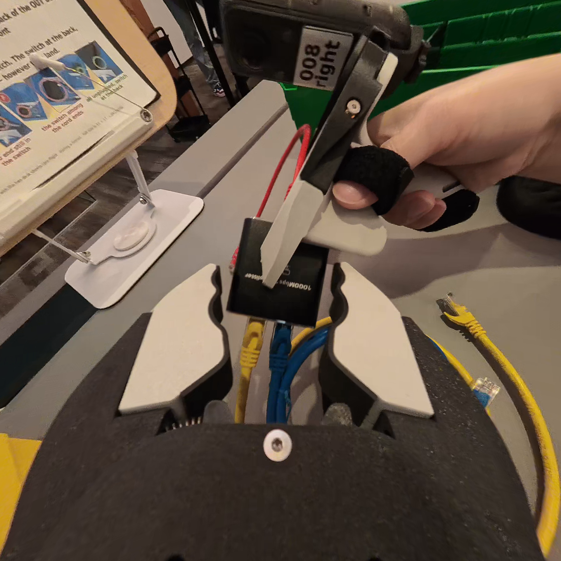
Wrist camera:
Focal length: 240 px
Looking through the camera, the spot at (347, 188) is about 11.6 centimeters away.
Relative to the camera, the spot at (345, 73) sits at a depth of 11.7 centimeters.
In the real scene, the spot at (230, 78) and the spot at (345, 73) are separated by 353.2 centimeters, point to point.
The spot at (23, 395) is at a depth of 28.0 centimeters.
